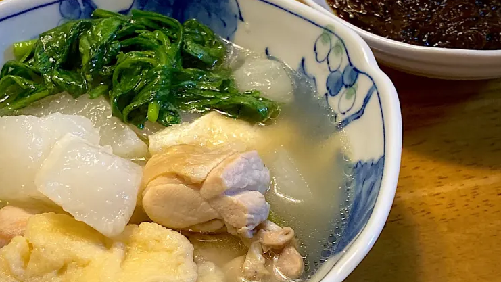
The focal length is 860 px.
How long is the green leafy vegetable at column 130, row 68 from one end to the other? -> 3.3 inches
